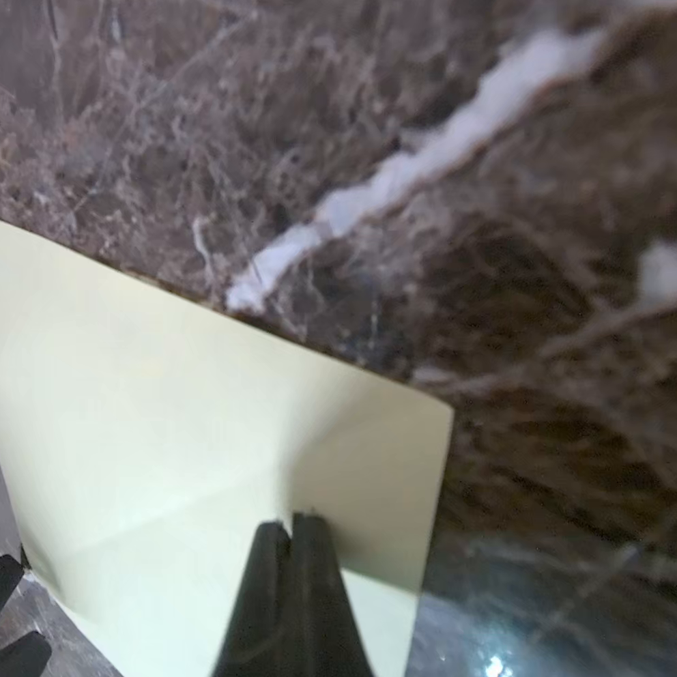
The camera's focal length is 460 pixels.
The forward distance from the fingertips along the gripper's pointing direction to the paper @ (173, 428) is 0.025 m.
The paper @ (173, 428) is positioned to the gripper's left.
